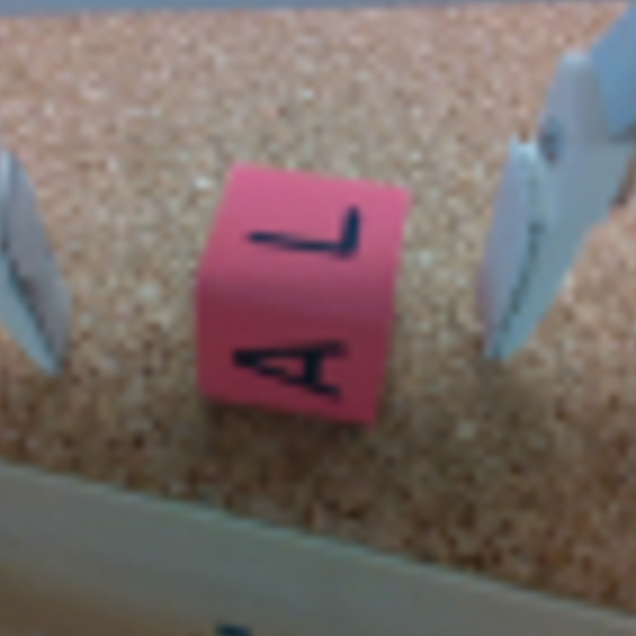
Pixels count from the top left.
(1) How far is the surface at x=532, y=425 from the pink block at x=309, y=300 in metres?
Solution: 0.06 metres
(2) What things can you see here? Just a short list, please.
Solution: pink lettered block, two gripper fingers, speckled tan surface, pale edging
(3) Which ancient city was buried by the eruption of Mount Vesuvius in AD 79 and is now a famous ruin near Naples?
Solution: Pompeii was buried by that eruption.
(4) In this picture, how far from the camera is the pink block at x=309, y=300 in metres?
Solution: 0.16 metres
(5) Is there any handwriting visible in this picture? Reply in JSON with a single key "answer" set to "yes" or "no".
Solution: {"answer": "yes"}
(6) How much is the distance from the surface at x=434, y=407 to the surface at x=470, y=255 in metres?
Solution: 0.04 metres
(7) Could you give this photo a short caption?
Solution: Pink lettered block between gripper fingers
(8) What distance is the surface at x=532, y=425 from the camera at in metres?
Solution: 0.19 metres
